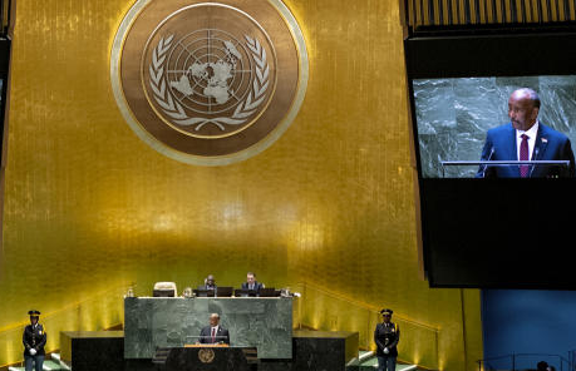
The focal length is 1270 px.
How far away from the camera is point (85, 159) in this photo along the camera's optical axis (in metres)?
22.7

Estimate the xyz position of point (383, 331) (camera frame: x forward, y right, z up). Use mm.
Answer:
(20116, 1507, -2315)

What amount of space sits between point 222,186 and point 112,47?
3205mm

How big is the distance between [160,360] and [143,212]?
499 cm

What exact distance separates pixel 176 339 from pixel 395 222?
4.80m

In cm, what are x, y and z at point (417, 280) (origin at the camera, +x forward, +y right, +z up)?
(2283, 231, -170)

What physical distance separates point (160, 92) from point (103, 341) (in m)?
4.87

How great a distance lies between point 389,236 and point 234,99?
374 cm

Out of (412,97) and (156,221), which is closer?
(412,97)

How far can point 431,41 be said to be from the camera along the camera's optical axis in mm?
19127

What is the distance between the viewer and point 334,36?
23.0m

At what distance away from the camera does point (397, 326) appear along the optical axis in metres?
22.7

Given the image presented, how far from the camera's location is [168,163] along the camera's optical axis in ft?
75.8

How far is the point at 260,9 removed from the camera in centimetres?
2289

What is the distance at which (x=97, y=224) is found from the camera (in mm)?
22863

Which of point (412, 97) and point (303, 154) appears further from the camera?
point (303, 154)

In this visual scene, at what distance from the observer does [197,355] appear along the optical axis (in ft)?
60.1

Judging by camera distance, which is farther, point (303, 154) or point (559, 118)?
point (303, 154)

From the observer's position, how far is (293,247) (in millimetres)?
23202

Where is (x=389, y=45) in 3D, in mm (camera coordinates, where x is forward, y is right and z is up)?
(22852, 1802, 2487)

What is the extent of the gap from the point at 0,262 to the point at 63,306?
9.00 ft
